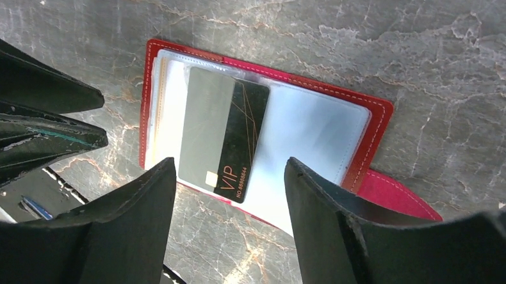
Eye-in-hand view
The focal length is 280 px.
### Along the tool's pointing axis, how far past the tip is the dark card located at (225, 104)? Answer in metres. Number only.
0.044

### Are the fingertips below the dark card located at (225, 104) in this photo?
yes

